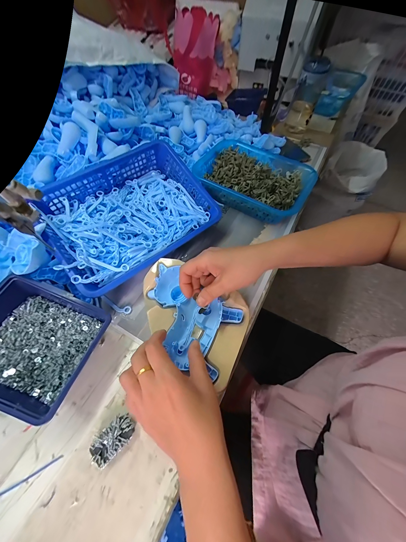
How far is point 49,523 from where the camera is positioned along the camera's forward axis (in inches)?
8.84

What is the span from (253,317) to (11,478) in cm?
38.1

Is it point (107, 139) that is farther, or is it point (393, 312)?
point (393, 312)

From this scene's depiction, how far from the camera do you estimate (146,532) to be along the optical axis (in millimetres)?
224

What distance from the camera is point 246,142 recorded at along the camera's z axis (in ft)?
1.75

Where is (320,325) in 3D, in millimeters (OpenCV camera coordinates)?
(633, 295, 1067)

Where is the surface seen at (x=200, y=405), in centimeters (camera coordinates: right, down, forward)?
(-0.2, 13.4, 19.8)

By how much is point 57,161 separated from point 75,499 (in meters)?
0.57

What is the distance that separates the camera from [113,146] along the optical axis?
423 mm

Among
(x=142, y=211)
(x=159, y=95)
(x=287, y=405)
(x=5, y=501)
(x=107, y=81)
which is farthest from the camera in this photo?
(x=159, y=95)

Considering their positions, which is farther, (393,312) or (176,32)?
(393,312)

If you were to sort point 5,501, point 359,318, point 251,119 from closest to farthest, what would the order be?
1. point 5,501
2. point 251,119
3. point 359,318

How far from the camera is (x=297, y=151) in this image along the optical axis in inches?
23.38

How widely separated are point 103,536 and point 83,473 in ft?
0.21

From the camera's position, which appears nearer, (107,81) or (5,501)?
(5,501)

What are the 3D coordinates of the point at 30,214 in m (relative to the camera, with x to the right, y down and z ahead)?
(-0.162, -0.053, 0.186)

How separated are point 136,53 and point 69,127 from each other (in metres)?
0.29

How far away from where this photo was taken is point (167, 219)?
0.42 m

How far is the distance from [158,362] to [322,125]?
0.96 metres

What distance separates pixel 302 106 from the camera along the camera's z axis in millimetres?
659

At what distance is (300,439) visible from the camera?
297mm

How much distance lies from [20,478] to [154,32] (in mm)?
1465

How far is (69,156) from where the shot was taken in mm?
413
